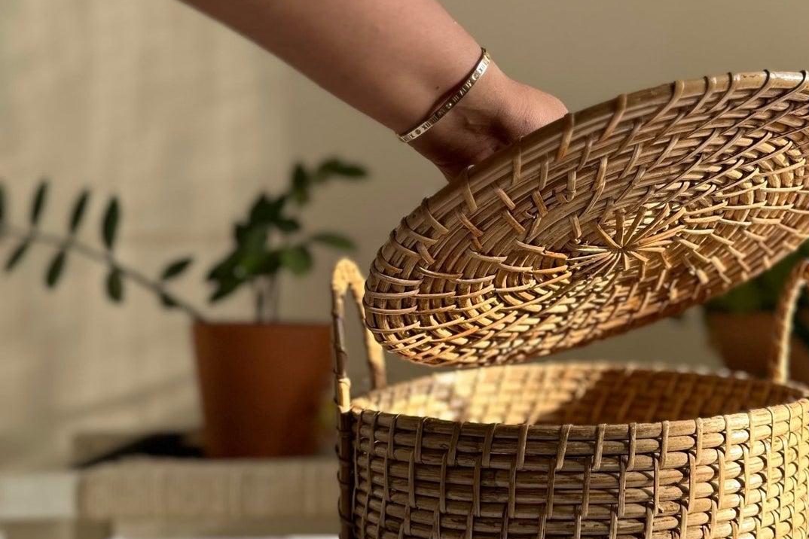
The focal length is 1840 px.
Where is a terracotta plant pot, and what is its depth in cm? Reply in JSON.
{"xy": [756, 357], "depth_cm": 166.1}
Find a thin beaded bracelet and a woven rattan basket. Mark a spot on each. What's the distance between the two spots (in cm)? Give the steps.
Thin beaded bracelet: at (450, 99), depth ≈ 79.5 cm
Woven rattan basket: at (581, 446), depth ≈ 82.6 cm
Gap across the image ≈ 16.4 cm
Depth gap = 82.6 - 79.5 = 3.1 cm
Distance = √(gap across the image² + depth gap²) = √(16.4² + 3.1²) = 16.7 cm
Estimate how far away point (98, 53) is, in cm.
199.4
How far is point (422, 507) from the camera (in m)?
0.851
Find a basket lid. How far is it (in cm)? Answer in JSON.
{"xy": [618, 218], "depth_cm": 86.1}
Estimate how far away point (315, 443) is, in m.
1.736
